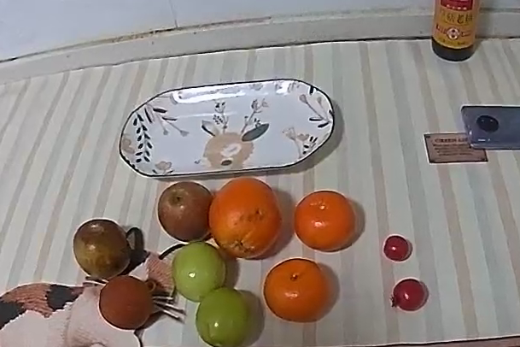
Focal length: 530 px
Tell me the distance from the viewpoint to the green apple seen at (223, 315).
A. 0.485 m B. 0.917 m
A. 0.485 m

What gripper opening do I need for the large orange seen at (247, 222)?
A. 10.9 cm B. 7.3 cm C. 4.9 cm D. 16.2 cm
B. 7.3 cm

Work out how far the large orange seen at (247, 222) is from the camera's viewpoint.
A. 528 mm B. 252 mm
A. 528 mm

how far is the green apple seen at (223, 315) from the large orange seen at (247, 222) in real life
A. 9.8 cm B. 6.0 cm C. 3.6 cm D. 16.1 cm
A. 9.8 cm

